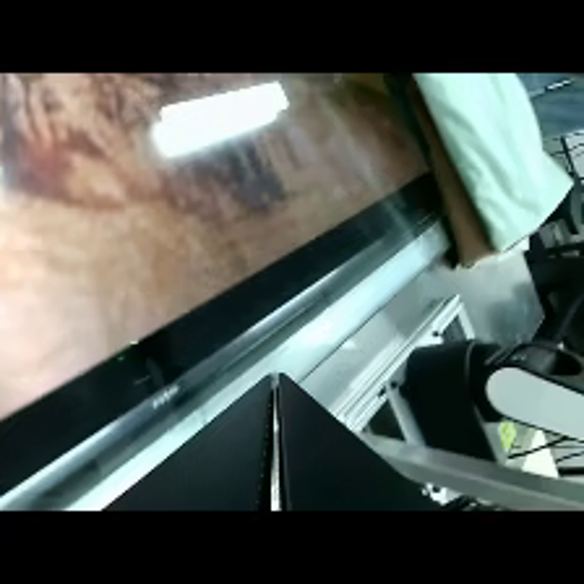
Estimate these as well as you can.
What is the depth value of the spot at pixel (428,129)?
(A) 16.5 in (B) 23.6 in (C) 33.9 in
C
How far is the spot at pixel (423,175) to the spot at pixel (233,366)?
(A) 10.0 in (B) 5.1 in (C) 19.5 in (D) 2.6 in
C
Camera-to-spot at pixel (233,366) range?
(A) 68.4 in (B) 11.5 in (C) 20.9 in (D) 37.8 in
C
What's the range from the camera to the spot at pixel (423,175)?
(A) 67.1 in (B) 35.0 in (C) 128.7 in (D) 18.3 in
B
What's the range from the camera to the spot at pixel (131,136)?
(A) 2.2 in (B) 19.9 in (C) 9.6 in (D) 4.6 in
B
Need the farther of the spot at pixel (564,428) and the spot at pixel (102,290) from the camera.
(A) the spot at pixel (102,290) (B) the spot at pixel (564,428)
B
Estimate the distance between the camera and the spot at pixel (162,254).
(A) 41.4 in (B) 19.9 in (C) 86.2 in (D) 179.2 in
B
